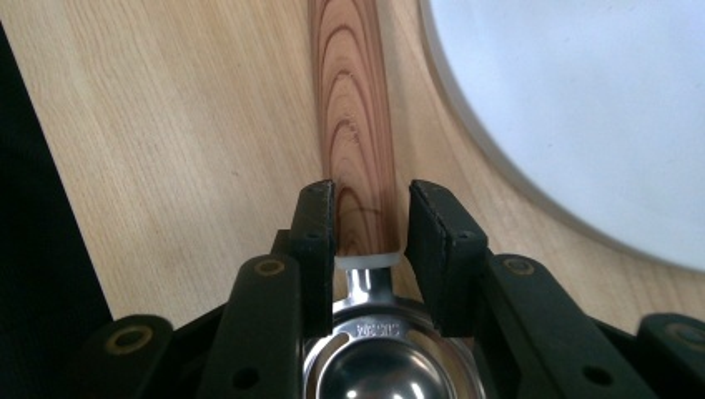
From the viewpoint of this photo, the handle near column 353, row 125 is 111 millimeters away.
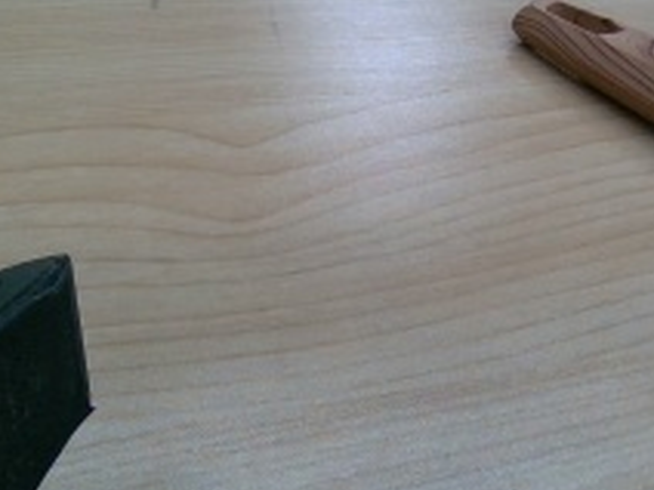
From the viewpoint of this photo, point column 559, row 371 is 127 millimeters away.
